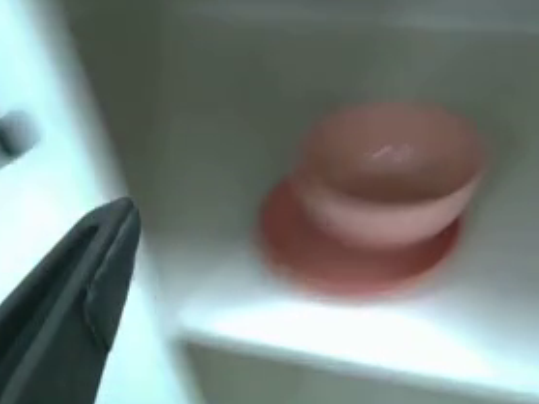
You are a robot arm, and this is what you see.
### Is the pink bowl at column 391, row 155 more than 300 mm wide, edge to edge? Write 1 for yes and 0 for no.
0

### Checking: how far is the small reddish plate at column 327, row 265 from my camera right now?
463 mm

